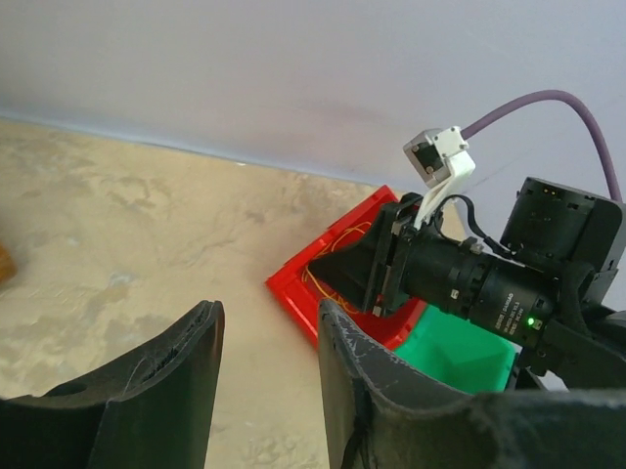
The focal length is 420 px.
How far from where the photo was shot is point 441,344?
52.2cm

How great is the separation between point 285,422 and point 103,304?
7.23 inches

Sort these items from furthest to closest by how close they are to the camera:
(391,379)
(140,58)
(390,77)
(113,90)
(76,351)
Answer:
1. (390,77)
2. (113,90)
3. (140,58)
4. (76,351)
5. (391,379)

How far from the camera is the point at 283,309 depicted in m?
0.418

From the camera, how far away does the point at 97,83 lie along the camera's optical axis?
1.126 feet

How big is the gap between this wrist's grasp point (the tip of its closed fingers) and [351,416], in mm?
77

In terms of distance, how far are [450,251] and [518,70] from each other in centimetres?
26.5

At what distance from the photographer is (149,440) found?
0.067 meters

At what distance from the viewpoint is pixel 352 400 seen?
74mm

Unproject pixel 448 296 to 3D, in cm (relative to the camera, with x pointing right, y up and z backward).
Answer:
(10.5, -4.8, -33.0)

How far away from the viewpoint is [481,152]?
2.087 feet

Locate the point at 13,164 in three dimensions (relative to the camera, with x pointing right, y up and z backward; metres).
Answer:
(-0.242, 0.056, -0.324)

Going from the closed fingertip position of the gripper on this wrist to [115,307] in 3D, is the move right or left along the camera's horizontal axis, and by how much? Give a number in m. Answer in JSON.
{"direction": "left", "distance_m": 0.140}

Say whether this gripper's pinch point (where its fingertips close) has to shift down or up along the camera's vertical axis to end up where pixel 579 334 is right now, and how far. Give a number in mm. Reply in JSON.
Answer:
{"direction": "down", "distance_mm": 35}

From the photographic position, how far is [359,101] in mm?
451

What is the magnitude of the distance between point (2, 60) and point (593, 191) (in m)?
0.697

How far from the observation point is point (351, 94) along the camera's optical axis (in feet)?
1.432

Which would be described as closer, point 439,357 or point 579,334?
point 579,334

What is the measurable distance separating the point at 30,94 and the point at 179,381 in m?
0.352

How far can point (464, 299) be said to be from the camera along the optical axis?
325mm

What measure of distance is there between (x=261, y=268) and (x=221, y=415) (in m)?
0.146

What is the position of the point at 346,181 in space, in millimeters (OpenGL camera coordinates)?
(45, 72, -578)

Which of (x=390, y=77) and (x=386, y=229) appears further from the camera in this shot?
(x=390, y=77)

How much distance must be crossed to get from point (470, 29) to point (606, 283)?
25.1 centimetres

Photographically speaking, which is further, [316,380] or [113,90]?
[316,380]

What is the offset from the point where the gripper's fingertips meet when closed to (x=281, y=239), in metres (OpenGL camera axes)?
(-0.019, 0.020, -0.311)

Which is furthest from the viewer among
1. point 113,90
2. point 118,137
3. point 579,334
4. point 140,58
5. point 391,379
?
point 118,137
